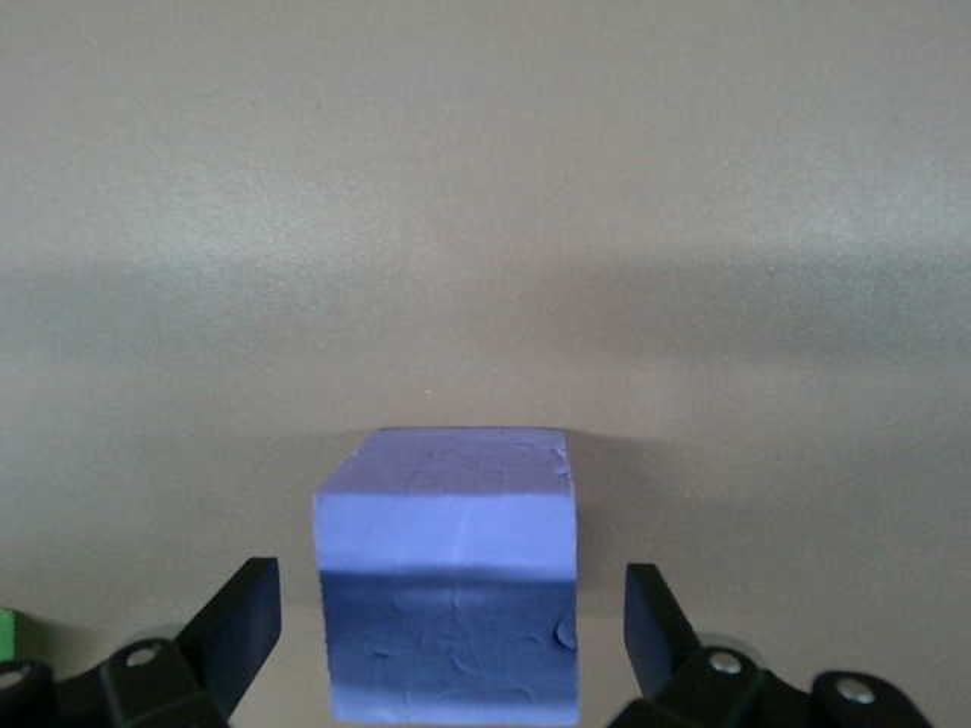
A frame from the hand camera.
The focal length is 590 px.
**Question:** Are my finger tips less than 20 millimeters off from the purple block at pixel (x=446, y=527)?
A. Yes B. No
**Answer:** B

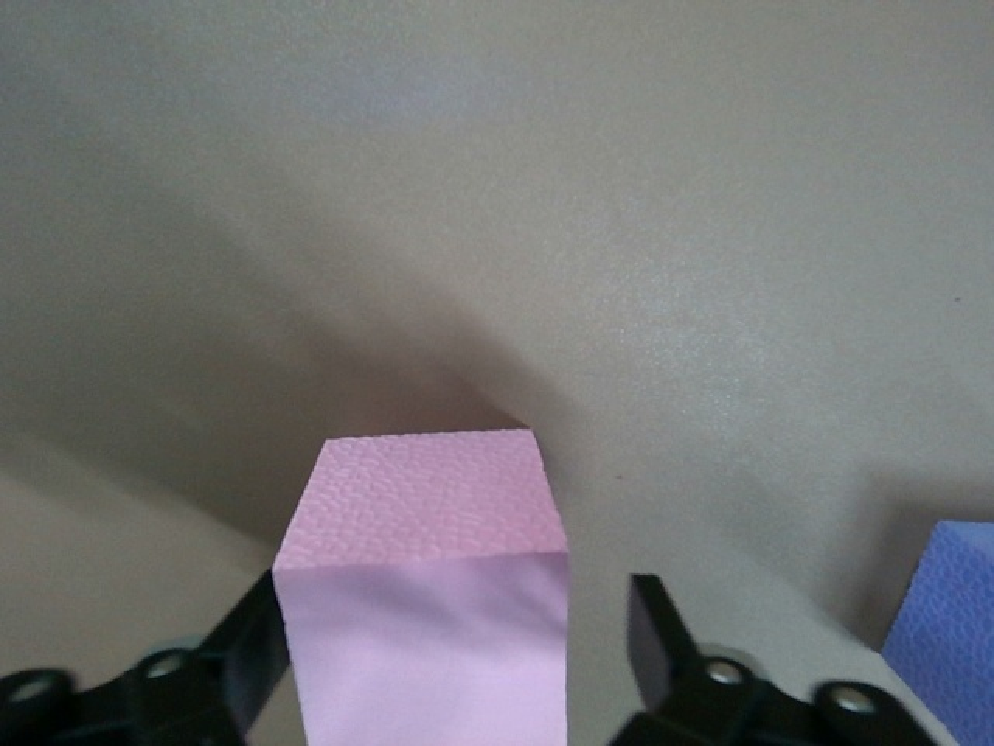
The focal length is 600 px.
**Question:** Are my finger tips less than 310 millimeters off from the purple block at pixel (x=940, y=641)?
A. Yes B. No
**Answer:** A

